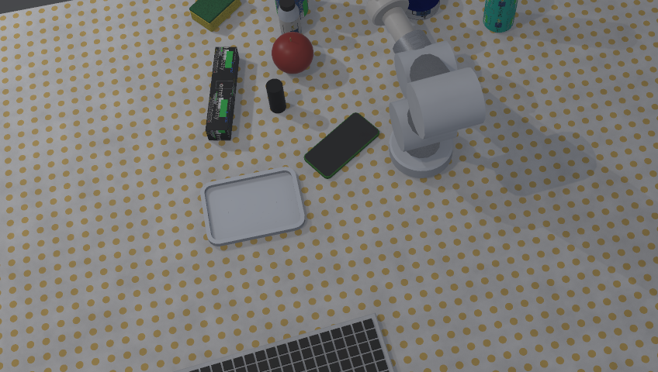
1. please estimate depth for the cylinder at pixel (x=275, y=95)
I'd estimate 1.74 metres.
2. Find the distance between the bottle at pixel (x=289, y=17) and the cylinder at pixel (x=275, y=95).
About 0.18 metres.
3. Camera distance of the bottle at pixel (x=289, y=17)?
Roughly 1.82 metres from the viewpoint.
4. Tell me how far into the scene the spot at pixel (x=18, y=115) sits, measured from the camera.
I'd say 1.83 metres.
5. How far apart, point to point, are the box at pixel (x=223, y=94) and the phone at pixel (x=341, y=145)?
About 0.25 metres, straight-line.
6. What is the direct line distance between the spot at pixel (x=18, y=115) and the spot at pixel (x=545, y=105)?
Best guess: 1.03 metres.
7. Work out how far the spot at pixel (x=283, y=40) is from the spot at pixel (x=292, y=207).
Around 0.34 metres.
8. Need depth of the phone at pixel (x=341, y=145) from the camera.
About 1.75 metres from the camera.
